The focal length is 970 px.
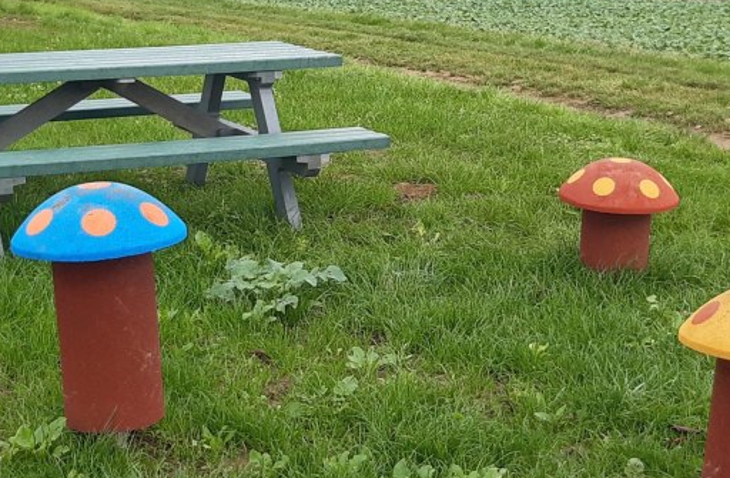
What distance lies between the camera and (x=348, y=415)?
3.00 meters

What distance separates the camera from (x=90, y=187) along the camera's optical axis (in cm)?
274

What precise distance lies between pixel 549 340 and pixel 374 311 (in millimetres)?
701

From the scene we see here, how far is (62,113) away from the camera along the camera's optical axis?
535 cm

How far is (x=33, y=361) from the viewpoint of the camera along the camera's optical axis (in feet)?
10.8

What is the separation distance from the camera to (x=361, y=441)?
2.85 m

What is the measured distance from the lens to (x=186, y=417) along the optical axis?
2959 millimetres

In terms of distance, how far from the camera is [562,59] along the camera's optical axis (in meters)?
12.9

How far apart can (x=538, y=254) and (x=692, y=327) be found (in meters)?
2.02

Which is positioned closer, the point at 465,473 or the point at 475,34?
the point at 465,473

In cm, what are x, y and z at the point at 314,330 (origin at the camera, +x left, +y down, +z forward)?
(19, 34, 363)

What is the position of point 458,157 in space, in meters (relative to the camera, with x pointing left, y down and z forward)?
(-0.61, -0.53, 6.36)

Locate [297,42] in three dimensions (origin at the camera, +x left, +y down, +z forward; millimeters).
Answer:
(1023, -2972, 14612)

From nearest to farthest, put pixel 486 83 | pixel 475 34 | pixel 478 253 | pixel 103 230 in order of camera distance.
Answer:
pixel 103 230 → pixel 478 253 → pixel 486 83 → pixel 475 34

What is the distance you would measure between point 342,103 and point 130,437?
5360mm

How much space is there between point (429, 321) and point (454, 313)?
0.14 meters

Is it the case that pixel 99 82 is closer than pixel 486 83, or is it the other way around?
pixel 99 82

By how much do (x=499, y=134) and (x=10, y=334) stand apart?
14.0 feet

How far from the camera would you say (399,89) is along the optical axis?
28.8 feet

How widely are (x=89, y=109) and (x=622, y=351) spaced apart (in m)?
3.77

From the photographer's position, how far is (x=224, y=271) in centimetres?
416

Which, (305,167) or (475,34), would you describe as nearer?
(305,167)

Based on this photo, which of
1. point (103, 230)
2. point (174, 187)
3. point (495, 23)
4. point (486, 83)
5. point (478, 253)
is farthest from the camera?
point (495, 23)
